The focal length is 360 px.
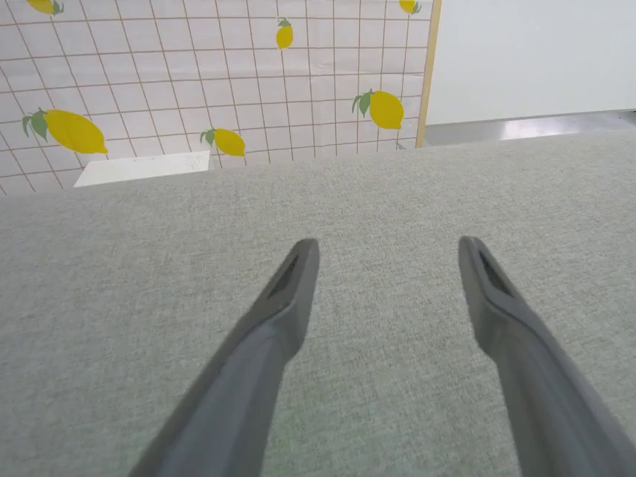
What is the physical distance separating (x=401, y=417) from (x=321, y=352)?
0.04 meters

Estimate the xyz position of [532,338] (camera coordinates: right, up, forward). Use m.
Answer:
(0.043, -0.020, 0.067)

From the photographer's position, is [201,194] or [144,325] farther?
[201,194]

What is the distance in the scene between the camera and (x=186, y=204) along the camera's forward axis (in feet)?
0.74

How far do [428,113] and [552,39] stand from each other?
0.41m

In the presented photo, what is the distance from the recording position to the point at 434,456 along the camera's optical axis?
0.10 metres

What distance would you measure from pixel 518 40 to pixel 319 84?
613mm

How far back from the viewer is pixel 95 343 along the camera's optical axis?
0.480ft

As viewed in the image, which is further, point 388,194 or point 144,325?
point 388,194

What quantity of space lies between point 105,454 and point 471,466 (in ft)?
0.35

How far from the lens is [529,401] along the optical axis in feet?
0.20

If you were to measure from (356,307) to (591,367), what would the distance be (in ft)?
0.30

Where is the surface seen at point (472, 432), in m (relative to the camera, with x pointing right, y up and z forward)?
(0.048, -0.061, 0.107)

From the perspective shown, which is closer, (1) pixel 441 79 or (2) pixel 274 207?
(2) pixel 274 207

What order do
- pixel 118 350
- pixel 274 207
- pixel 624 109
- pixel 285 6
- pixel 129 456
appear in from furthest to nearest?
pixel 624 109 → pixel 285 6 → pixel 274 207 → pixel 118 350 → pixel 129 456

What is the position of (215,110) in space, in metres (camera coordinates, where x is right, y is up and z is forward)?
(-0.195, 0.249, 0.715)

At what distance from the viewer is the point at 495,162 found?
0.25 meters

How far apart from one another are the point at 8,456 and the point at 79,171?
0.76 metres

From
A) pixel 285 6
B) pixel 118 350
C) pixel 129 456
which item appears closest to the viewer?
pixel 129 456

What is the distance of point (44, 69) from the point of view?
0.63 meters

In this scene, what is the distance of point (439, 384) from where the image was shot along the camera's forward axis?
0.393 feet

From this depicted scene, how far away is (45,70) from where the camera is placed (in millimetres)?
629

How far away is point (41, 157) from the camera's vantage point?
0.72m
